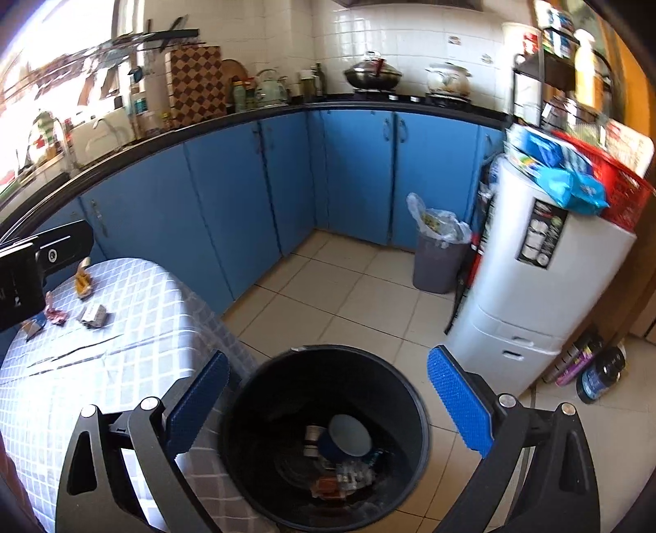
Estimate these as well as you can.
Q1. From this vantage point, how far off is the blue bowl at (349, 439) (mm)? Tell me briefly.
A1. The z-distance from the camera to the blue bowl at (349, 439) is 360 mm.

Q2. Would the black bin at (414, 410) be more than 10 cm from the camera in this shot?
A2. Yes

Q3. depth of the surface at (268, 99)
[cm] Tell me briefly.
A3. Measured from the camera, the surface at (268, 99) is 114.9 cm away.

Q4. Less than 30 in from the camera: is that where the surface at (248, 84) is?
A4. No

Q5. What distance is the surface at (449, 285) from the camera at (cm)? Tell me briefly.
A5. The camera sees the surface at (449, 285) at a depth of 107.7 cm.

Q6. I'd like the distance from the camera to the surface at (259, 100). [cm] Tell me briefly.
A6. From the viewpoint of this photo, the surface at (259, 100) is 116.0 cm away.

